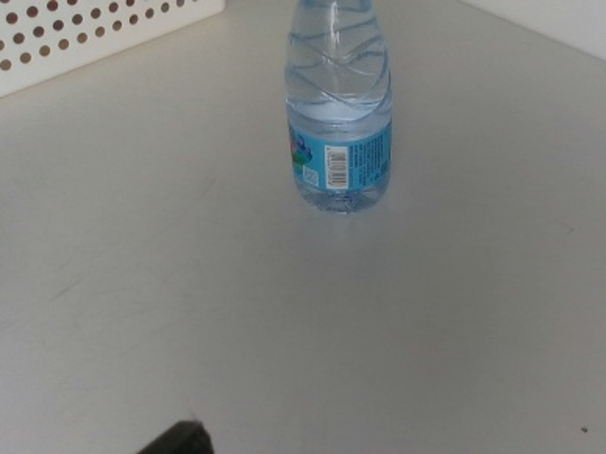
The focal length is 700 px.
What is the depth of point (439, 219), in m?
0.469
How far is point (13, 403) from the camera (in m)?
0.355
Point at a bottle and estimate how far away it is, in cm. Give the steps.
Location: (338, 75)
Endpoints: (286, 106), (391, 106)
Span in the image = 391 − 286 = 105 px
True span ≈ 6.3 cm
Depth = focal length × true span ÷ span in the image = 700 × 6.3 ÷ 105 = 42.0 cm
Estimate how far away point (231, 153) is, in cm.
51.2
